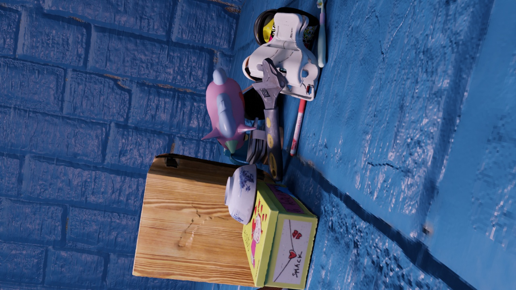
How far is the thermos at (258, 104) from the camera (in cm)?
94.6
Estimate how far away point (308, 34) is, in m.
0.69
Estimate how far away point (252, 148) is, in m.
1.00
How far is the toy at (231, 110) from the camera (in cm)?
86.6
